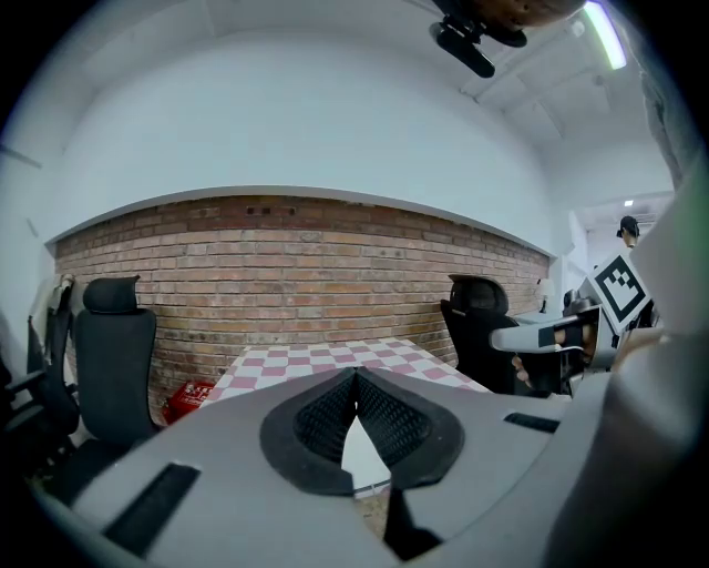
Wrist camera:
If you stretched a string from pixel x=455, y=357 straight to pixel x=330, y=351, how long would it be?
89.3cm.
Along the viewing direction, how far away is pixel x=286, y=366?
54.5cm.
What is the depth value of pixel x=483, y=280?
55.5cm.
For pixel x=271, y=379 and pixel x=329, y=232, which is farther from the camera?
Pixel x=329, y=232.
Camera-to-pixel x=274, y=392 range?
7.1cm.
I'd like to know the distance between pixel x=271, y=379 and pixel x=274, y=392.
50.8cm.
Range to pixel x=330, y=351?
69.6cm.
